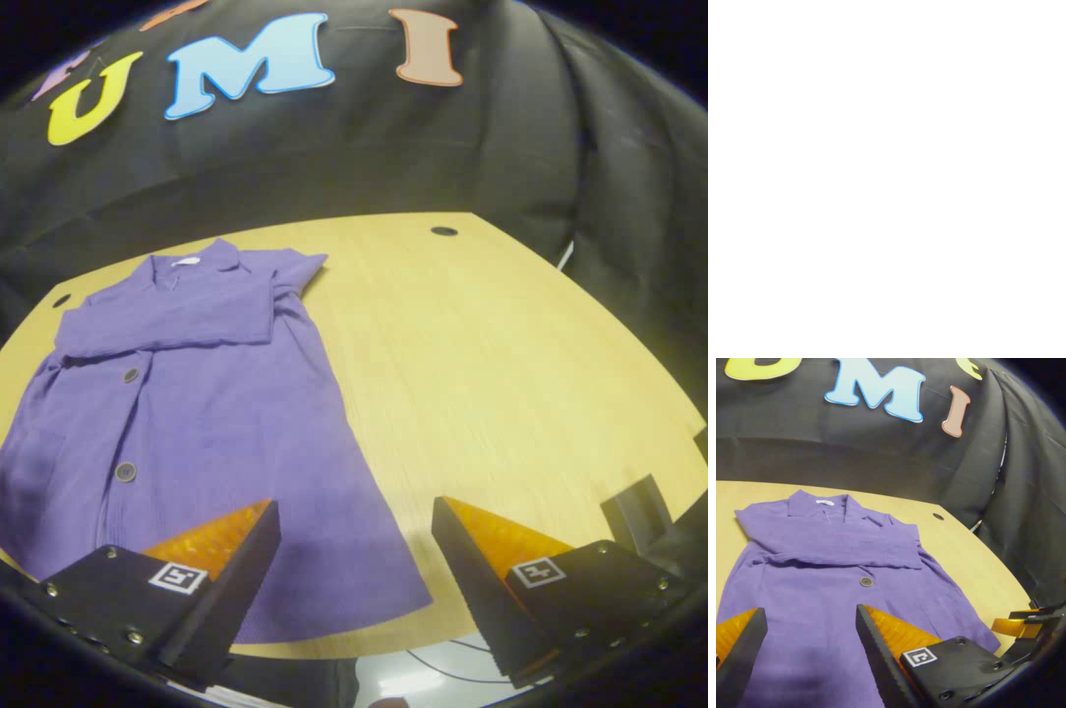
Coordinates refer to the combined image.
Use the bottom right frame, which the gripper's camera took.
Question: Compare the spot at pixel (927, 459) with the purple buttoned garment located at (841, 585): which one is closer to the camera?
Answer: purple buttoned garment located at (841, 585)

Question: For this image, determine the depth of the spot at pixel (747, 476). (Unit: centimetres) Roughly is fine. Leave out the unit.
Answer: 55

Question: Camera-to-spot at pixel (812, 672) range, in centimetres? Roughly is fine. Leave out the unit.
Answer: 16

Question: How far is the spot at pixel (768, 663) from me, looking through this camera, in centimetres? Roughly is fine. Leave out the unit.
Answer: 14

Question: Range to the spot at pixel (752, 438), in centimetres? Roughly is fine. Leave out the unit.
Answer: 48

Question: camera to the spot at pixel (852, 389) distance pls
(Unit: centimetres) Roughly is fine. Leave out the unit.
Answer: 53

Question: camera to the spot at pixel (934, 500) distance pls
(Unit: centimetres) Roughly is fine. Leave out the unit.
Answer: 102

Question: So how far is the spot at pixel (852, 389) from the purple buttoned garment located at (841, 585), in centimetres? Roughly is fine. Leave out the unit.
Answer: 76

